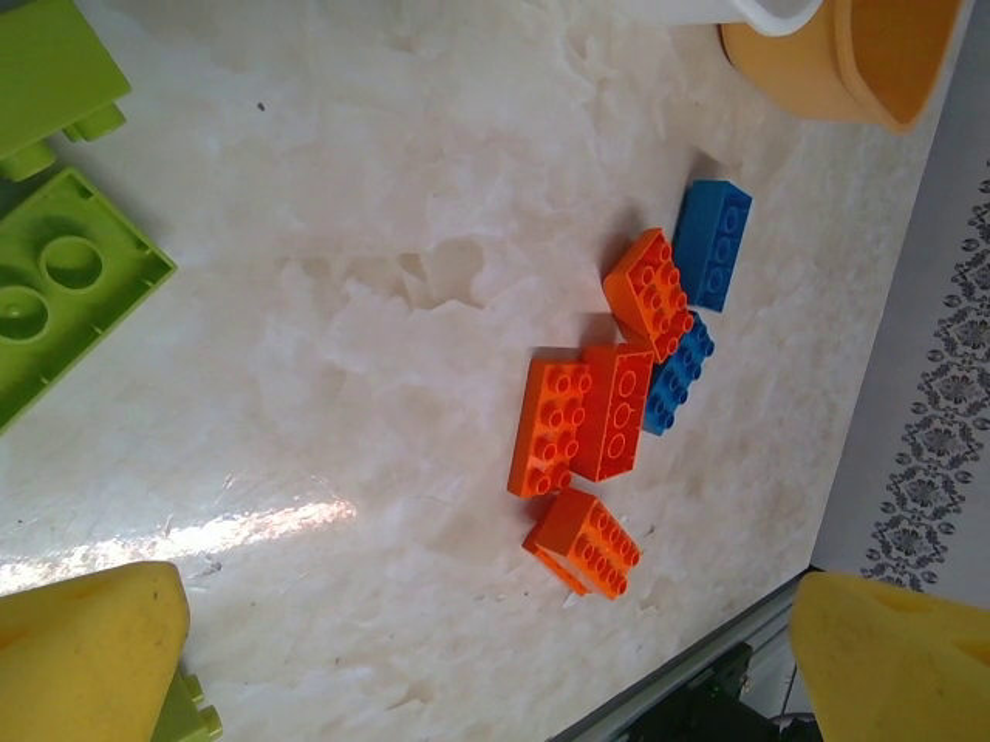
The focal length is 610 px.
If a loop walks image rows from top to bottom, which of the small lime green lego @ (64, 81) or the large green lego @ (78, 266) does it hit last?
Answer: The large green lego
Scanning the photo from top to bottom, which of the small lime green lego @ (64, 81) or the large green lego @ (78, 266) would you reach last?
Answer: The large green lego
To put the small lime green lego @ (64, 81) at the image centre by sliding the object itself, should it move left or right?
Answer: Right
